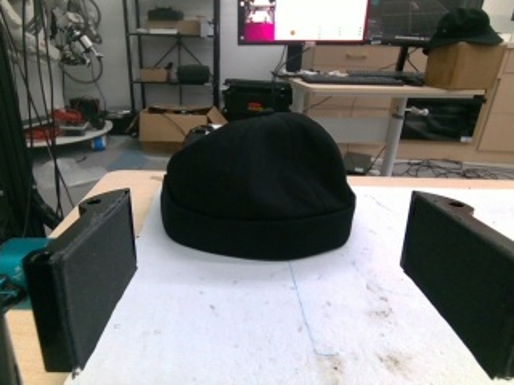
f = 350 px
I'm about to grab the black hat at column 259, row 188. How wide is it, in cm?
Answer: 16.6 cm
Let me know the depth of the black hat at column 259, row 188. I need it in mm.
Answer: 274 mm
